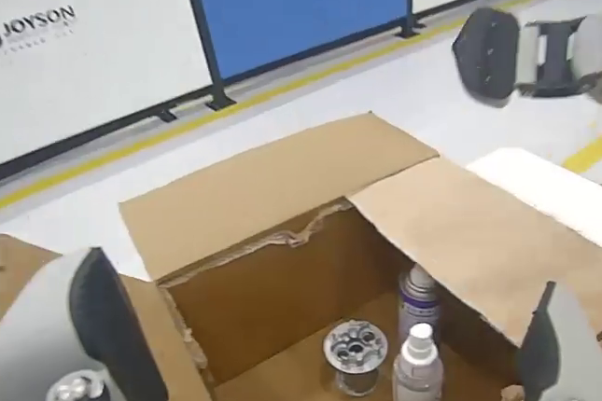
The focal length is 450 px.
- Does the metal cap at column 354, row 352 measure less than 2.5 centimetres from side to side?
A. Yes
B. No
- B
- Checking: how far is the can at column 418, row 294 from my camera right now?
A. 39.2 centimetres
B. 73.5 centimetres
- A
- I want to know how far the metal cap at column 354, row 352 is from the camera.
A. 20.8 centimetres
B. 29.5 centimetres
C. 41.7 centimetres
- C
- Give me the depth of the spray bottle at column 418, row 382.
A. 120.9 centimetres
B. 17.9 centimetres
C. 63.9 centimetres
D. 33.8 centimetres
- D
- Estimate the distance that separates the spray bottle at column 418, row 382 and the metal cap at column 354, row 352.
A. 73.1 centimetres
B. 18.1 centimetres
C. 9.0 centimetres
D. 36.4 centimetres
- C
